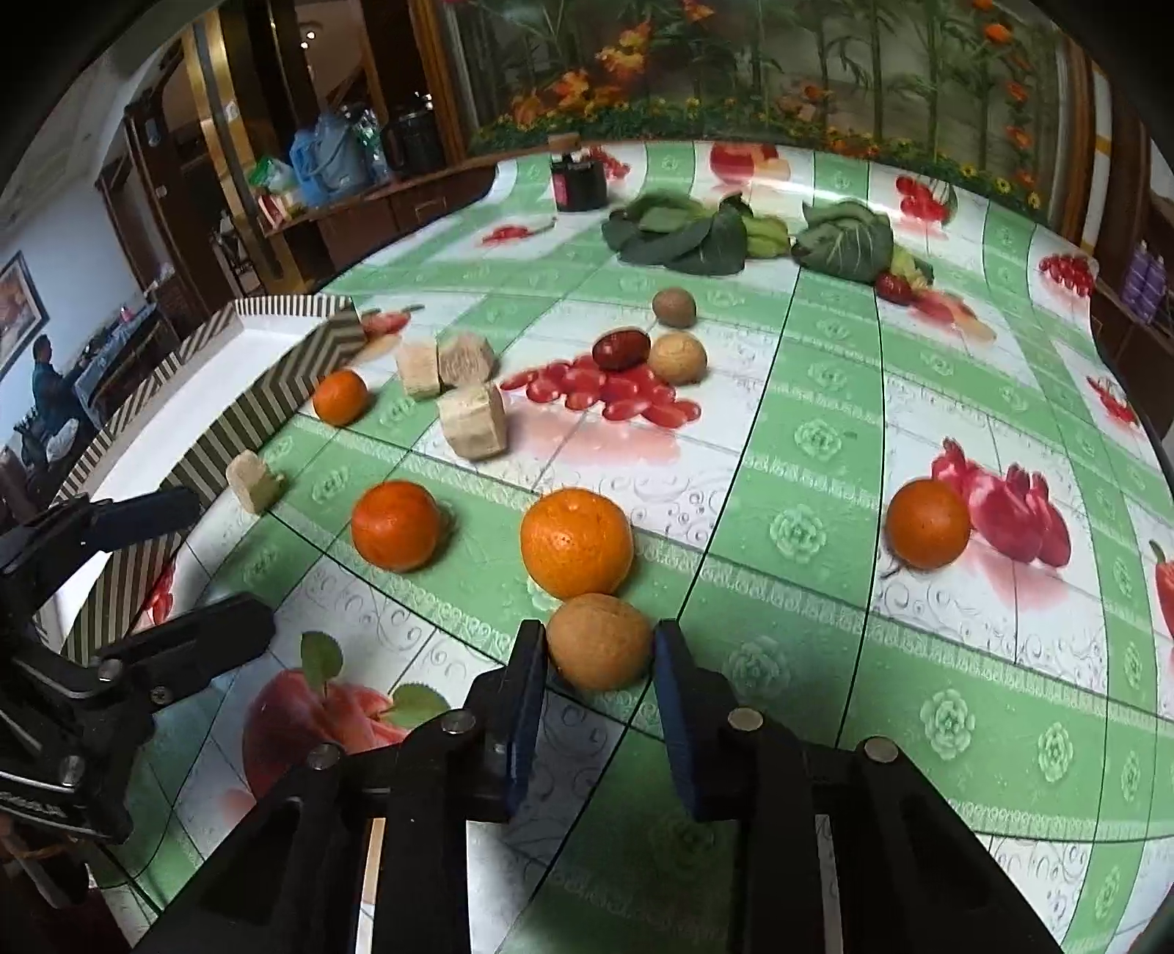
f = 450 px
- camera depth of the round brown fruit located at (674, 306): 210 mm
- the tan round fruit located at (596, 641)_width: 26 mm
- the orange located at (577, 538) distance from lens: 119 mm
